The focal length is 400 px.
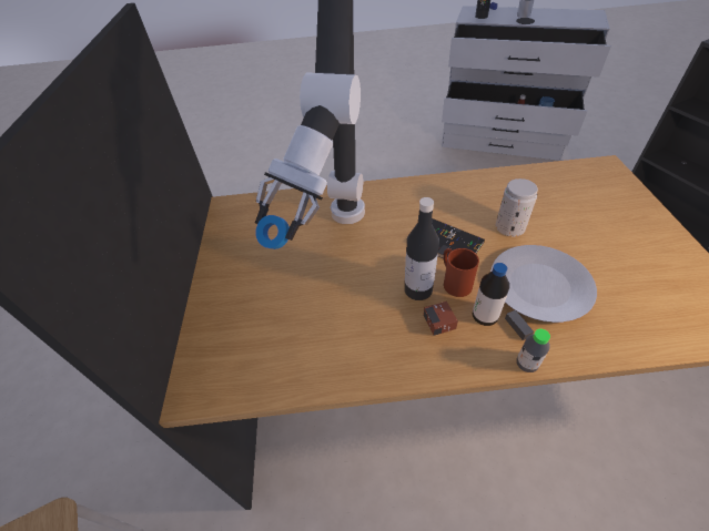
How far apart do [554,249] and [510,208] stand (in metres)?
0.17

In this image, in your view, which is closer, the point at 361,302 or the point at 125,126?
the point at 125,126

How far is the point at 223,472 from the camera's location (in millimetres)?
1238

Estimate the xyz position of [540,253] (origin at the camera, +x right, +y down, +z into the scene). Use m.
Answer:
(0.522, -0.034, 1.125)

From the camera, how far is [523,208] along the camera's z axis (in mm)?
1109

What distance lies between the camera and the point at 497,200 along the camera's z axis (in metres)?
1.31

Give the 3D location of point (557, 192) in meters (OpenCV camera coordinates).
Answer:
(0.665, -0.240, 1.318)

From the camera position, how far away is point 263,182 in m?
0.76

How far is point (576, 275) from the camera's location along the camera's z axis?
106.9cm

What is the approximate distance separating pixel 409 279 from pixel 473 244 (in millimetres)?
270

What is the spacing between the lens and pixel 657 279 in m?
1.06

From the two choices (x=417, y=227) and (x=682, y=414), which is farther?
(x=682, y=414)

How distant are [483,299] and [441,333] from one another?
132 millimetres

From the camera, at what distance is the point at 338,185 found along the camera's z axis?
118.9cm

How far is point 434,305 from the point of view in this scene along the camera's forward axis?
1002 millimetres

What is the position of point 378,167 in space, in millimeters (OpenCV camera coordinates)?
(175, -693, 2861)

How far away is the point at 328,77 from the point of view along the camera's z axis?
70.5cm

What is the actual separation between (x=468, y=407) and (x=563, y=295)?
2.721 ft

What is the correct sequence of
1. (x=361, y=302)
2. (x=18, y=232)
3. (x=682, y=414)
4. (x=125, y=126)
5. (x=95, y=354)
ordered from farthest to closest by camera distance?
(x=682, y=414), (x=361, y=302), (x=125, y=126), (x=95, y=354), (x=18, y=232)

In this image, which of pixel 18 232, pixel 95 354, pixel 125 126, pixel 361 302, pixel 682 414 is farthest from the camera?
pixel 682 414

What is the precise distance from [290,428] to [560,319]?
1.17m

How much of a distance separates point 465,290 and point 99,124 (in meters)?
0.89

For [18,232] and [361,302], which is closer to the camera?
[18,232]
